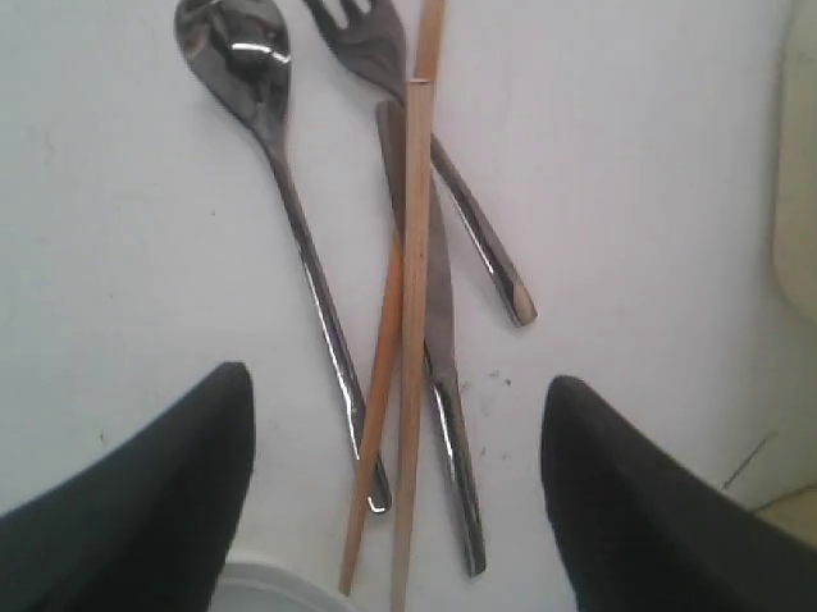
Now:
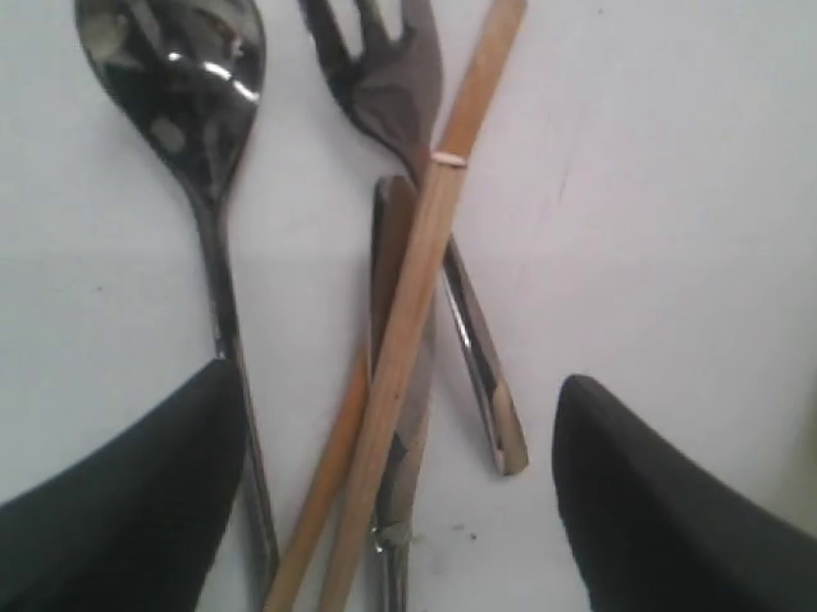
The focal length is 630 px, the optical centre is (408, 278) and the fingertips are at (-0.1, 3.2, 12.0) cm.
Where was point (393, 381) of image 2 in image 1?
[416, 244]
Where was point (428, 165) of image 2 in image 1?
[406, 88]
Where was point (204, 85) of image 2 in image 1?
[255, 59]
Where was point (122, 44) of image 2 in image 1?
[207, 42]
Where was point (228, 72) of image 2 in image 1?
[268, 48]
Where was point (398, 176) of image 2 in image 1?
[389, 101]
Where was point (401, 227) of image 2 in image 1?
[399, 137]
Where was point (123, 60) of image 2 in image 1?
[209, 53]
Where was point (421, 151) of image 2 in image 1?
[401, 82]
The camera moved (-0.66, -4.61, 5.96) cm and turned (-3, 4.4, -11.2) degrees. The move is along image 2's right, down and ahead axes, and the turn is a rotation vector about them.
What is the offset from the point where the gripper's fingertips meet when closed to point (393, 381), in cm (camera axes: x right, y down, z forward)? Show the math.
Same point in image 1: (416, 244)
Lens distortion: small
Corrected for the turn = (416, 244) rotated by (3, -4.4, 11.2) degrees = (378, 208)
Disparity in y = 208 - 381 = -173 px
Pixels from centre = 208 - 278 = -70 px
Depth = (focal length × move down - pixels from centre × move ahead) / disparity = (630 × (-4.61) - (-70) × 5.96) / (-173) = (-2904.3 - (-417.2)) / (-173) = -2487.1 / (-173) = 14.4 cm
Right of the camera = (x - centre x) × depth / focal length = (393 - 408) × 14.4 / 630 = -0.3 cm
Down from the camera = (y - centre y) × depth / focal length = (381 - 278) × 14.4 / 630 = 2.4 cm
Offset = (right, down, depth) - fingertips = (-0.3, 2.4, 14.4) - (-0.1, 3.2, 12.0) = (-0.2, -0.8, 2.4) cm
Is that point where the fingertips would close? no
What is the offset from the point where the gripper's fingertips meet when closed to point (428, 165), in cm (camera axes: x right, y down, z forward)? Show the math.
Same point in image 1: (406, 88)
Lens distortion: small
Corrected for the turn = (406, 88) rotated by (3, -4.4, 11.2) degrees = (398, 50)
Disparity in y = 50 - 165 = -115 px
Pixels from centre = 50 - 278 = -228 px
Depth = (focal length × move down - pixels from centre × move ahead) / disparity = (630 × (-4.61) - (-228) × 5.96) / (-115) = (-2904.3 - (-1358.88)) / (-115) = -1545.42 / (-115) = 13.4 cm
Right of the camera = (x - centre x) × depth / focal length = (428 - 408) × 13.4 / 630 = 0.4 cm
Down from the camera = (y - centre y) × depth / focal length = (165 - 278) × 13.4 / 630 = -2.4 cm
Offset = (right, down, depth) - fingertips = (0.4, -2.4, 13.4) - (-0.1, 3.2, 12.0) = (0.5, -5.6, 1.4) cm
Is that point where the fingertips would close? no
